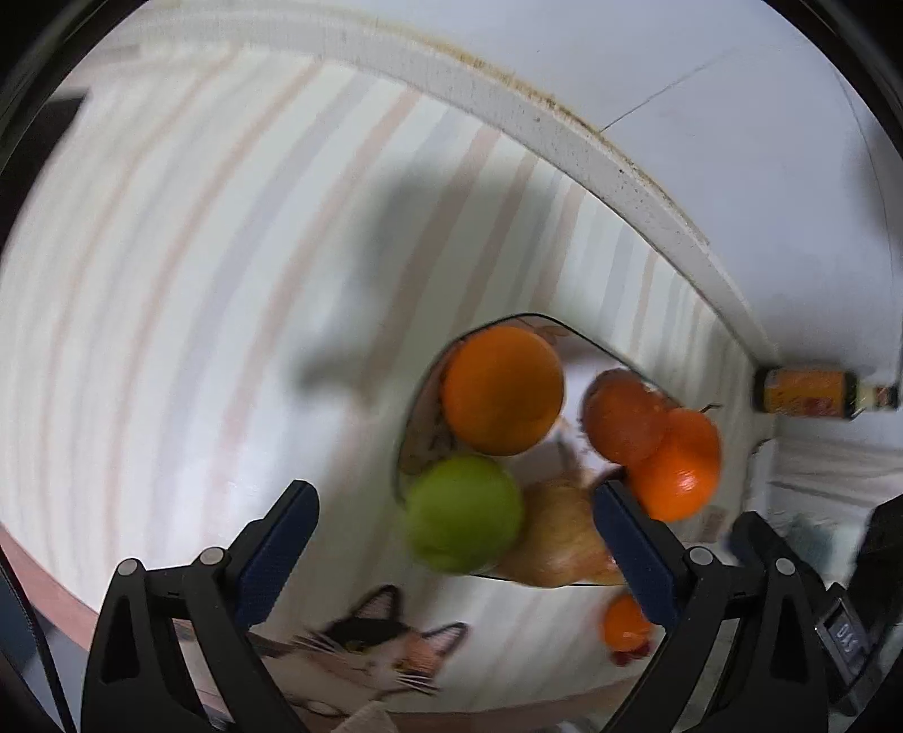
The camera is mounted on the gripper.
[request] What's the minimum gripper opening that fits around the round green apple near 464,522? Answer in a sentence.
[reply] To fit around the round green apple near 464,522, the fingers should spread 0.055 m.
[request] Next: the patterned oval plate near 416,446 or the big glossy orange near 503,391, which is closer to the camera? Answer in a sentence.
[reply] Depth-wise, of the patterned oval plate near 416,446 and the big glossy orange near 503,391, the nearer is the big glossy orange.
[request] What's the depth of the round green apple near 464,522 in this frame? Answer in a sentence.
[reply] As far as I can tell, the round green apple near 464,522 is 0.137 m from the camera.
